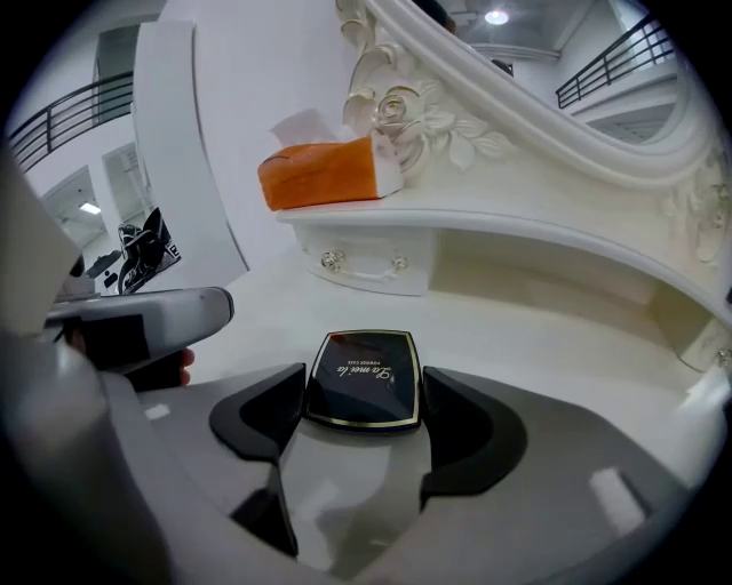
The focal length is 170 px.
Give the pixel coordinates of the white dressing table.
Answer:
(536, 343)

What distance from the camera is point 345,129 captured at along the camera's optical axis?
15.3cm

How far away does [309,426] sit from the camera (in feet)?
0.342

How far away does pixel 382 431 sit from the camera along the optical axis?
78 millimetres

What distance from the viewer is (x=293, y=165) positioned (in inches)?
5.82

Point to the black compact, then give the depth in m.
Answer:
(363, 367), 0.101 m

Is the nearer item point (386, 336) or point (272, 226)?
point (386, 336)

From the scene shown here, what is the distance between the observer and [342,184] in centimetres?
14.4

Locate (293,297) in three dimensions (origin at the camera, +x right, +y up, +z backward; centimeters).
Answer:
(-8.7, -1.2, -20.2)

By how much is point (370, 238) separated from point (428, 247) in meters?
0.050

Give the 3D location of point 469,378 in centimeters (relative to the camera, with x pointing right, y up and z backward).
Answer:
(5.4, -4.7, -7.6)

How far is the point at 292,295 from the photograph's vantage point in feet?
0.680

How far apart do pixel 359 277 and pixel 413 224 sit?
0.274ft

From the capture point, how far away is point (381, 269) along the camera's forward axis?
0.532 ft

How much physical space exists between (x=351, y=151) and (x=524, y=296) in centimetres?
22.2

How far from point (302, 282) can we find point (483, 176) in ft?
0.859

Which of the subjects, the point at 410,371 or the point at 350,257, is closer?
the point at 410,371

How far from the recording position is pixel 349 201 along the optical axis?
155 millimetres

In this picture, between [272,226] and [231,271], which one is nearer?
[272,226]
